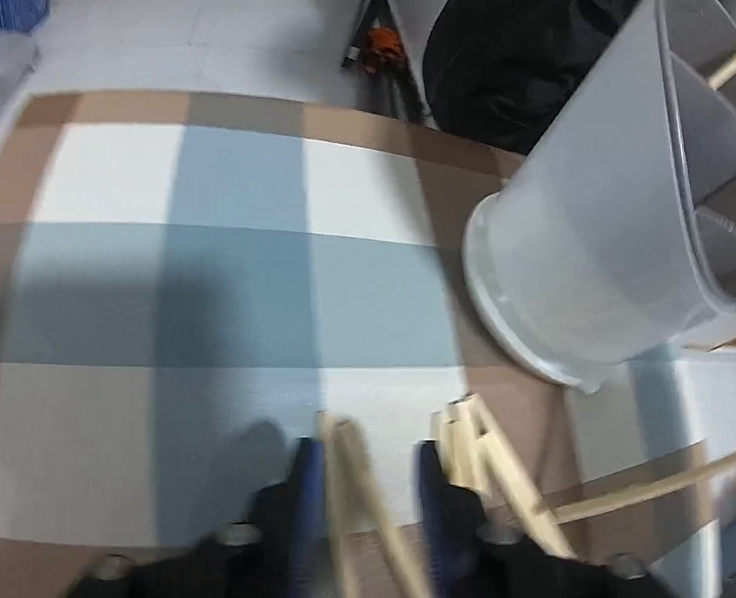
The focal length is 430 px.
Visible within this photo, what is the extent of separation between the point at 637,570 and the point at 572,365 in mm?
125

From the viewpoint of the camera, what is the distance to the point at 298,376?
153 mm

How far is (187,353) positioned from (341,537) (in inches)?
3.33

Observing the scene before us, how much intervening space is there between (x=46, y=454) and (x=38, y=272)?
70 millimetres

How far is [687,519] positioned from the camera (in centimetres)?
19.2

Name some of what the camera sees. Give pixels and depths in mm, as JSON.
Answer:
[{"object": "checked tablecloth", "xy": [242, 293], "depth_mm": 159}, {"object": "loose chopstick", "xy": [343, 481], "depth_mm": 141}, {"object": "grey divided holder", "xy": [630, 210], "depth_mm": 113}]

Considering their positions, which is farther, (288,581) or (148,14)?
(148,14)

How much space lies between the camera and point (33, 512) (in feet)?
0.310

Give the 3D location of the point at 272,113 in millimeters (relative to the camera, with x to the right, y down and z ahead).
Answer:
(-50, -101, 211)

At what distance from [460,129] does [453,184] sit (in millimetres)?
257

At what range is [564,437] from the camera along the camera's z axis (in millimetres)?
184

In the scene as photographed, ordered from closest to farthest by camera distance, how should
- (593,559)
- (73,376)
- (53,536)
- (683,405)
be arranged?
(53,536)
(73,376)
(593,559)
(683,405)

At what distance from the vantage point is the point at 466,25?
424 millimetres

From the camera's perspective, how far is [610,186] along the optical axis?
11.7 centimetres

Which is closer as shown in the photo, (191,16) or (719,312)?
(719,312)

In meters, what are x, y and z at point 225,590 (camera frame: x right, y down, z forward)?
(-0.024, 0.048, 0.057)

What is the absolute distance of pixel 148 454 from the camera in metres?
0.120

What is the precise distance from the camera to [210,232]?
16.6 cm
